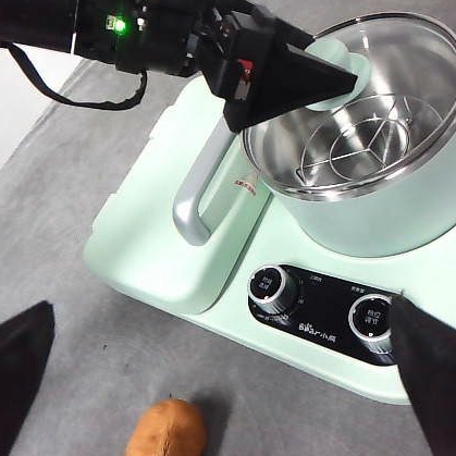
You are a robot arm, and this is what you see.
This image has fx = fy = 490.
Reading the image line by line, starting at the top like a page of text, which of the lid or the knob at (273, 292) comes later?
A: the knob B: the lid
A
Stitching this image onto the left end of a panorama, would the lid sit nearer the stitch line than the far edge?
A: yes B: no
A
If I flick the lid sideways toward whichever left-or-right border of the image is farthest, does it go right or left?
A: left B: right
A
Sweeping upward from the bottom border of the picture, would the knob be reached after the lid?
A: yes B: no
B
